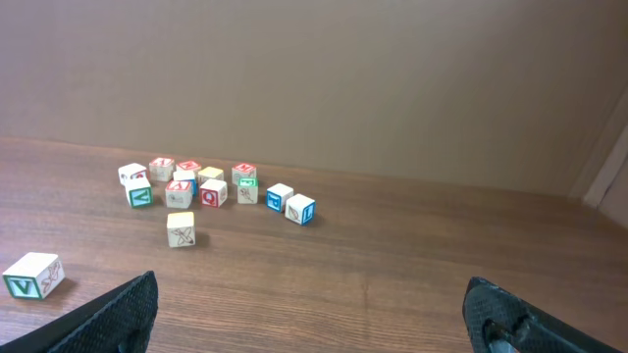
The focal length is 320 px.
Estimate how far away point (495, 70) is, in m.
0.551
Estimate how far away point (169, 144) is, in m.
0.634
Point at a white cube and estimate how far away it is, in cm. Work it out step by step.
Position in the image: (35, 275)
Edge pixels: (21, 259), (49, 293)
Size in the image = sqrt((49 - 21)**2 + (293 - 259)**2) = 44 px
Physical size ~ 4.1 cm
Depth = focal length * physical size / size in the image = 320 * 4.1 / 44 = 29.8 cm
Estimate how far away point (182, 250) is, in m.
0.379
